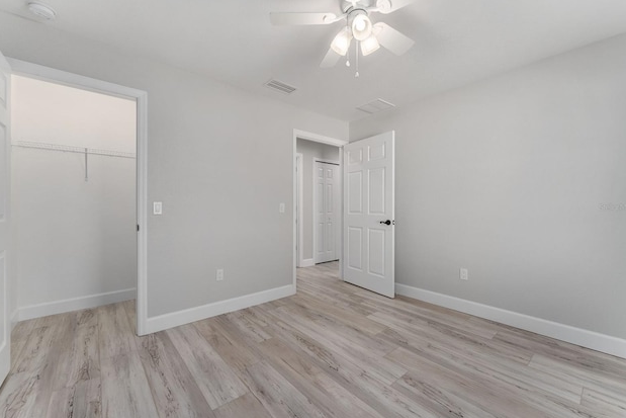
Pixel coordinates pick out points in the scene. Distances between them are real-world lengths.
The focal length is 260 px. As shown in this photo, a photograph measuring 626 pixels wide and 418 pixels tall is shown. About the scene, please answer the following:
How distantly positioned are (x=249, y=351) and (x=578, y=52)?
361cm

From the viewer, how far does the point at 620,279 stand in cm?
202

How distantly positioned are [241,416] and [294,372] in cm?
46

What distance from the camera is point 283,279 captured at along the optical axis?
3.32m

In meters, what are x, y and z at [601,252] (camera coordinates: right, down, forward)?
(2.28, 0.34, 2.09)

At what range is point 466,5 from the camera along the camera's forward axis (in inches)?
67.1

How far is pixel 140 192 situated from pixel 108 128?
54.1 inches

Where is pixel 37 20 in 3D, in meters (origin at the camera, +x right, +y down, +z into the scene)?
(-1.96, -1.34, 1.85)

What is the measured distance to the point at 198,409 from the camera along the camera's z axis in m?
1.48

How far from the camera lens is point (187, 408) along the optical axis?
149 centimetres

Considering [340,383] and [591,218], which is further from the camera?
[591,218]

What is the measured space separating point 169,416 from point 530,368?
2347mm

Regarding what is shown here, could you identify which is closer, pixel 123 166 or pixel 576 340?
pixel 576 340

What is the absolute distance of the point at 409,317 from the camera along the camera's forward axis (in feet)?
8.90

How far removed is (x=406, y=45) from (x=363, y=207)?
7.29 ft

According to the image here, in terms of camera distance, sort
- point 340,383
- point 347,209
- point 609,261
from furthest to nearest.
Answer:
point 347,209 > point 609,261 > point 340,383

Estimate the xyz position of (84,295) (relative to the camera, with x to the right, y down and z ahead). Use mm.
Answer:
(-2511, 944, 2878)

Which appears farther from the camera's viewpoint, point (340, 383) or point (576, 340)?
point (576, 340)

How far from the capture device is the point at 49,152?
2.71 metres

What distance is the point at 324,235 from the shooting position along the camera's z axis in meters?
5.39

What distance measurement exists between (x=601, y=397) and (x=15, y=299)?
4.64 metres

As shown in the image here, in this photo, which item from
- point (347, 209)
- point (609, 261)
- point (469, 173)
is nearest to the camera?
point (609, 261)

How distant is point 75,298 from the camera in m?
2.82
